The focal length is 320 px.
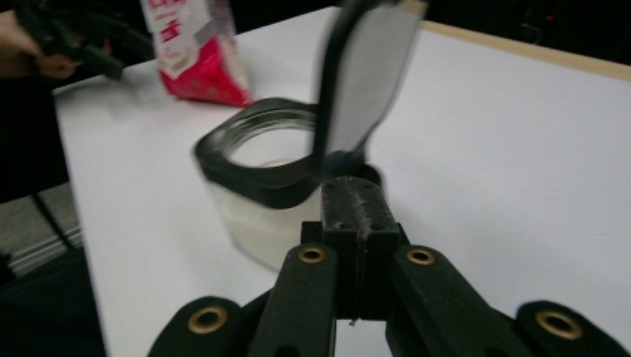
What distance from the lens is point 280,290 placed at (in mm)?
60

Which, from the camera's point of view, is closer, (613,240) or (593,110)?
(613,240)

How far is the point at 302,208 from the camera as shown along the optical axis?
16.0cm

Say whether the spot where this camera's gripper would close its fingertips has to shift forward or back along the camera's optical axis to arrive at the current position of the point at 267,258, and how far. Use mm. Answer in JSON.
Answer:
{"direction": "forward", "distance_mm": 88}

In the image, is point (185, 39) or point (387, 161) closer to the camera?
point (387, 161)

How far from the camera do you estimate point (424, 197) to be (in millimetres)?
244

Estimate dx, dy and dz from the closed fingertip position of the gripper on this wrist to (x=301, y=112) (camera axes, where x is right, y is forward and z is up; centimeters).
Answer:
(-1.7, 8.4, 4.7)

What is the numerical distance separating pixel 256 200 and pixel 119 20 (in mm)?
407

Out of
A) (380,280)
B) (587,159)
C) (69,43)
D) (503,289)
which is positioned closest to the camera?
(380,280)

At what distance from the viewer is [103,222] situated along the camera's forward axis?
25.6 cm

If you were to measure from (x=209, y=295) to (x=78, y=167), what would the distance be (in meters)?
0.223

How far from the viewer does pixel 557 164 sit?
25.6cm

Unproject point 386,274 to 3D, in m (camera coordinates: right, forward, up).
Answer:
(0.017, 0.077, -0.023)

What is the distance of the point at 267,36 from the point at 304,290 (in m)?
0.560

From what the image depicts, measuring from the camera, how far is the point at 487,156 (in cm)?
27.1

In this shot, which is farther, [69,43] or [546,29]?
[546,29]

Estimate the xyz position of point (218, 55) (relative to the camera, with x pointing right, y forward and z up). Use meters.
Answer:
(-0.104, 0.345, 0.131)

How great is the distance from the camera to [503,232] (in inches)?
8.40

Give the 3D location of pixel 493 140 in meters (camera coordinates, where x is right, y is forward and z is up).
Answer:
(0.158, 0.286, 0.033)

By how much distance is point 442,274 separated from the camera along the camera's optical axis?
63mm

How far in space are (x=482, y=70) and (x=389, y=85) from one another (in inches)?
12.24

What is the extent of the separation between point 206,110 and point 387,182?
230 millimetres

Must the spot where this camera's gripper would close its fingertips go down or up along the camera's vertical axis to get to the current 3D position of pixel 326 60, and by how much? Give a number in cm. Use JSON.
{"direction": "up", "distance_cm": 3.9}

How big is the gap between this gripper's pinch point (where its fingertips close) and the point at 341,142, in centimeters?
2.2

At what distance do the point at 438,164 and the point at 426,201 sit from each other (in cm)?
4.6

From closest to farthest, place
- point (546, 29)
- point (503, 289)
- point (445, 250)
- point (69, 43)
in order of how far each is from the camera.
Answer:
point (503, 289)
point (445, 250)
point (69, 43)
point (546, 29)

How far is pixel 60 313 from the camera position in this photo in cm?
29.8
